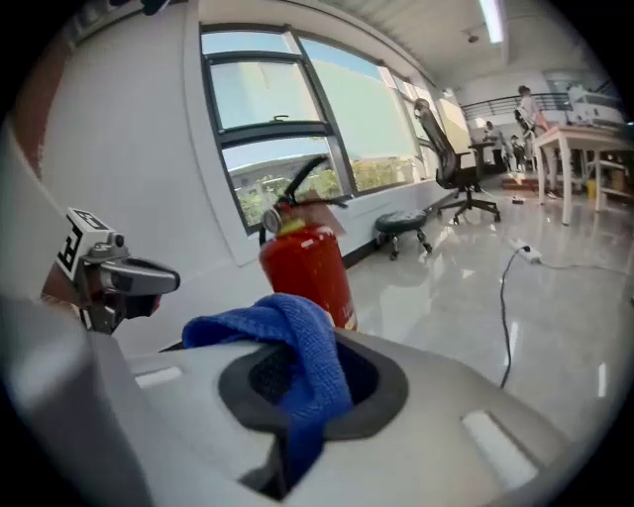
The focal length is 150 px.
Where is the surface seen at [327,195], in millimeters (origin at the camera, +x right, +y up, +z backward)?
(68, 517, -1252)

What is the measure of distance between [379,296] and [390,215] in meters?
0.608

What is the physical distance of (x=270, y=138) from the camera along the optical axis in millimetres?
892

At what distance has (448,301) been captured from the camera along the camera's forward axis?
451mm

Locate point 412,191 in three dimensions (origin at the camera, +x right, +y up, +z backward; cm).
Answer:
(91.0, 62.2, -127.1)

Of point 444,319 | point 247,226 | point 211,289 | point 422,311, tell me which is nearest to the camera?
point 444,319

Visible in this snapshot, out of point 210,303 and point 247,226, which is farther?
point 247,226

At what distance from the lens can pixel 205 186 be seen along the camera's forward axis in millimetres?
510

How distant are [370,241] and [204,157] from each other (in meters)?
1.065

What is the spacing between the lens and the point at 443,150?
921 millimetres

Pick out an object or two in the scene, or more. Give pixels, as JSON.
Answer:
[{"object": "extinguisher", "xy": [309, 267]}]

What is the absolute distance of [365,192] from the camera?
1.345m

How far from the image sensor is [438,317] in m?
0.415

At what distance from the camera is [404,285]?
632 millimetres

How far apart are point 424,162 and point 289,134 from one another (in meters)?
2.288

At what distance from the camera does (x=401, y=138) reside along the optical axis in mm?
1694

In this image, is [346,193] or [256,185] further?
[346,193]

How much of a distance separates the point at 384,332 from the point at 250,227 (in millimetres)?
909
